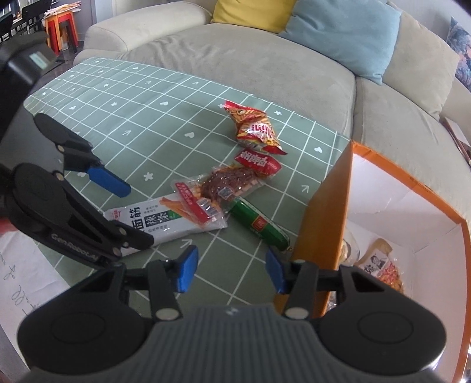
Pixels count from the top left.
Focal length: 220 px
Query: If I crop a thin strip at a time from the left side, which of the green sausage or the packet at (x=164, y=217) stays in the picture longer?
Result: The green sausage.
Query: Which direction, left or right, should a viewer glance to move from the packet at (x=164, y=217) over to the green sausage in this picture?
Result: Right.
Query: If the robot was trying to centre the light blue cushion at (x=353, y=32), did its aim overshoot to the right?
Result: No.
